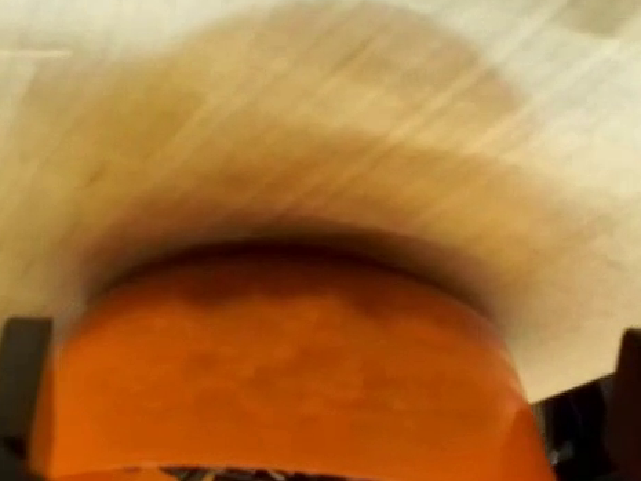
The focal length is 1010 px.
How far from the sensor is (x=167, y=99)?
0.160 meters

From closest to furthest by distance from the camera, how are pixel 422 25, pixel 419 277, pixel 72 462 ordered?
pixel 422 25, pixel 72 462, pixel 419 277

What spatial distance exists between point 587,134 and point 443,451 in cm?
5.8

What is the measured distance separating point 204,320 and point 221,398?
1.8 centimetres

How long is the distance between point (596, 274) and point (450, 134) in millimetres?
55

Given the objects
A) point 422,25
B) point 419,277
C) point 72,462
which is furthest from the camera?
point 419,277

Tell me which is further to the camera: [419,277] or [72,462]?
[419,277]

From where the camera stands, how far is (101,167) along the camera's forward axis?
17.7 centimetres

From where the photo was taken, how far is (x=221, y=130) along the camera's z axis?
0.549ft

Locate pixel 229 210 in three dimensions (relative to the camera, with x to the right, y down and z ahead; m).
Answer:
(-0.017, -0.006, 0.189)

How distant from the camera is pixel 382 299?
19.7 centimetres

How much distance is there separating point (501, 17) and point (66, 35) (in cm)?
6.1

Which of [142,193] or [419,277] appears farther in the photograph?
[419,277]

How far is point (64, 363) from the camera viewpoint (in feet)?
0.668

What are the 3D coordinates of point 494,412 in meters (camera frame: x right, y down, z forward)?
(0.031, 0.032, 0.194)

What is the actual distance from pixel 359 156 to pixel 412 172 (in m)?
0.010

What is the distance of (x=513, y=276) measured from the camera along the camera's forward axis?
208 mm

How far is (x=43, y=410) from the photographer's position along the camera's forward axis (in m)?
0.129

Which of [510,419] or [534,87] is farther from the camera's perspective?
[510,419]

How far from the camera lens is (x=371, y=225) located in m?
0.192

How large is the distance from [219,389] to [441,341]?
4.5 cm

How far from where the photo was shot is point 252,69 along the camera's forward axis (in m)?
0.153

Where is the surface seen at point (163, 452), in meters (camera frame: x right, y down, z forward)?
(-0.027, 0.037, 0.173)
